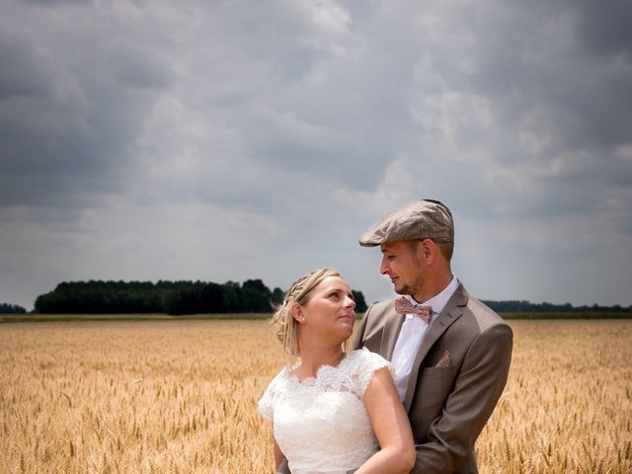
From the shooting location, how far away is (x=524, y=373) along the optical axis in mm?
12883

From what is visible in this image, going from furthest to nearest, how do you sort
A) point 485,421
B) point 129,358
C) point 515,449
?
point 129,358 > point 515,449 > point 485,421

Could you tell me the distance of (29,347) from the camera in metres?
23.1

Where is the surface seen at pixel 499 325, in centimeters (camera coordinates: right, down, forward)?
(84, 40, 309)

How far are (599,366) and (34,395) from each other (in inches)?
479

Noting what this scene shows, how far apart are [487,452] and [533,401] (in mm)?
3662

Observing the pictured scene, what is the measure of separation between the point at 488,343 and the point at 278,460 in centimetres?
131

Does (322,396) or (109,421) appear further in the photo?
(109,421)

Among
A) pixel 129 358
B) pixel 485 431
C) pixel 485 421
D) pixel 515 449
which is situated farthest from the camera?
pixel 129 358

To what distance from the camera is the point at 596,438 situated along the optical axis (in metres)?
5.93

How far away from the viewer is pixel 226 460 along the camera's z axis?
4.91m

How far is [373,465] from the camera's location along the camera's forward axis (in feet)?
9.50

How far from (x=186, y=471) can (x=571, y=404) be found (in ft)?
18.5

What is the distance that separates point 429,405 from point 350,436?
394mm

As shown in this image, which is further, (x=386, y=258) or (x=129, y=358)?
(x=129, y=358)

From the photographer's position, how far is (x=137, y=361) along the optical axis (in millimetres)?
16422

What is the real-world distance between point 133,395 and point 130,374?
15.0 ft

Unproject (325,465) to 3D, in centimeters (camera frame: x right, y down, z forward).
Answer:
(4, 108, 320)

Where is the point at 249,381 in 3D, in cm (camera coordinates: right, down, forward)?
(-105, 228, 1067)

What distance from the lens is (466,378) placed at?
3068 millimetres

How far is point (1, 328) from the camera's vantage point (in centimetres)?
4522

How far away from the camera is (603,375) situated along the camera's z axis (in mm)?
13227

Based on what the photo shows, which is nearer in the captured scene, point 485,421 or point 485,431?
point 485,421
